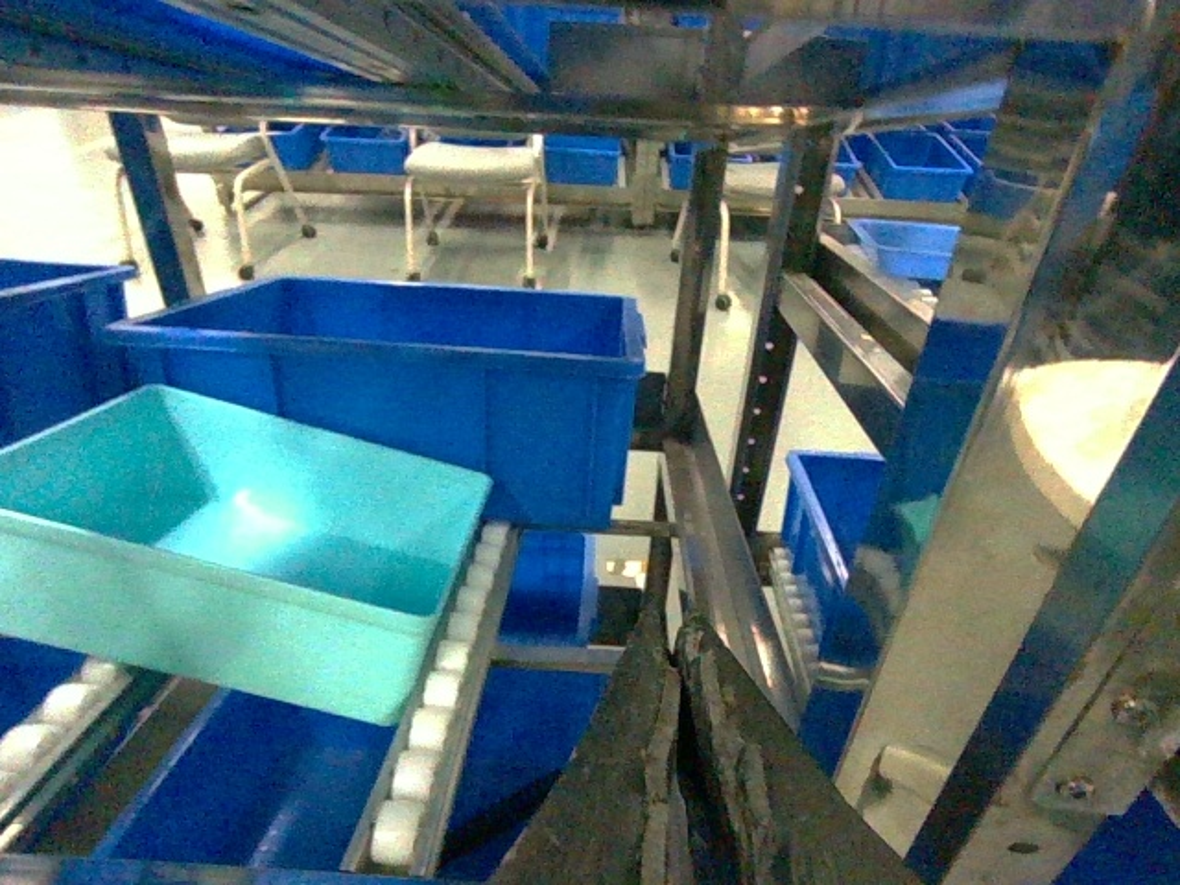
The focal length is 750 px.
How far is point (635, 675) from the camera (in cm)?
8.3
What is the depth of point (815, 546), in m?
1.000
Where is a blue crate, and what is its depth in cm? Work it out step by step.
Position in the image: (509, 413)
Edges: (137, 374), (631, 415)
Size in the image = √((631 − 137)² + (415 − 374)²) = 496 px
Physical size ≈ 45.6 cm
Depth = focal length × physical size ÷ size in the image = 750 × 45.6 ÷ 496 = 69.0 cm
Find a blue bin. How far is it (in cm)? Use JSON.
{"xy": [63, 308], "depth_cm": 88.1}
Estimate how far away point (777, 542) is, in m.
1.122
